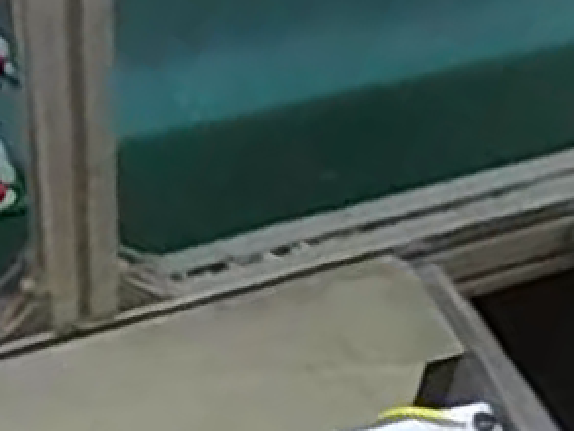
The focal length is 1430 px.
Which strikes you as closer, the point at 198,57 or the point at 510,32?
the point at 198,57

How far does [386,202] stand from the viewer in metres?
0.961

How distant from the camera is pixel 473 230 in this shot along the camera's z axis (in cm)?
97.0

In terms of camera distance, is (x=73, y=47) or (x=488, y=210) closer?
(x=73, y=47)

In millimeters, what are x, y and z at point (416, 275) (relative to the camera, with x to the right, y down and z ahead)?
(83, 38, 915)

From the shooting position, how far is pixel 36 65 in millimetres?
713

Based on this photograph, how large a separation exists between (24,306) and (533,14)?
0.545 meters

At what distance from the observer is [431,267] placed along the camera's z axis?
943 mm

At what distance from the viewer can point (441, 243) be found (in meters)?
0.958

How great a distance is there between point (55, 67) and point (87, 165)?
70 mm

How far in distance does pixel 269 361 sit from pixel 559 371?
325 millimetres

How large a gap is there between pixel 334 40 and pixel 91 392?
398 mm

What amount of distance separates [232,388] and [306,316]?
0.069 meters

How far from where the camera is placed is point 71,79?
726 millimetres

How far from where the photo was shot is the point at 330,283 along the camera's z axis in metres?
0.908

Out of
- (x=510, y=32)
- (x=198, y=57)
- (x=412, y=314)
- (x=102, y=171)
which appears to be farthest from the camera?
(x=510, y=32)

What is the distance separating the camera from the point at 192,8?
1.089m

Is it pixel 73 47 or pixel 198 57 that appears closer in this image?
pixel 73 47

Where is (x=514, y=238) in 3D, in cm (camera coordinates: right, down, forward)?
(15.7, 1.5, 98.2)

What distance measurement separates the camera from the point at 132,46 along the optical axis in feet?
3.421

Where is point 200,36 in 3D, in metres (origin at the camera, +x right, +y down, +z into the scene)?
(-0.064, -0.134, 1.079)

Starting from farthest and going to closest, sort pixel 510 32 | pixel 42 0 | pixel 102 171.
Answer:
pixel 510 32
pixel 102 171
pixel 42 0

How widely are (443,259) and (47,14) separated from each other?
0.363 m
